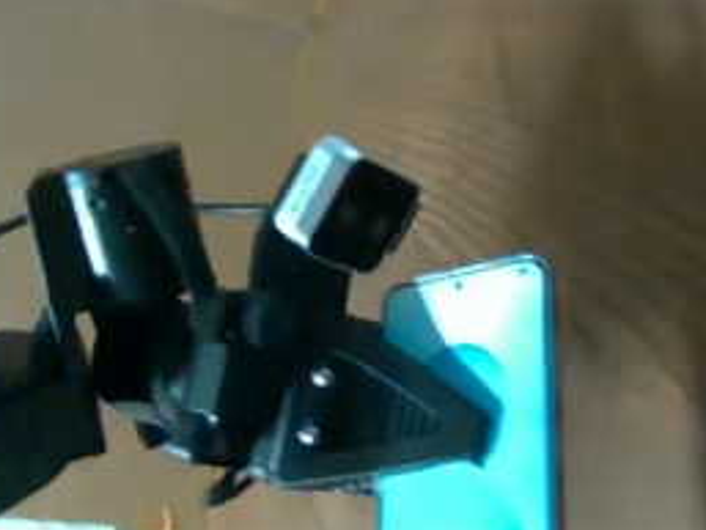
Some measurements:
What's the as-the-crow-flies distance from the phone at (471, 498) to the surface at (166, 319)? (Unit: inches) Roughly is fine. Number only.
6
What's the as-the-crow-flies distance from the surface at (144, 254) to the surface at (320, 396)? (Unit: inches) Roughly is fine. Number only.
4
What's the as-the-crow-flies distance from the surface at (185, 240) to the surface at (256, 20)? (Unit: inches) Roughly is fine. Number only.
23
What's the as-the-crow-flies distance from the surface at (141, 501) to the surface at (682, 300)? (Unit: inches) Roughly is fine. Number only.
32
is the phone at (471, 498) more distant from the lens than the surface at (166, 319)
Nope.
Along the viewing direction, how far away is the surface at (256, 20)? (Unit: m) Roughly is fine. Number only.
0.91
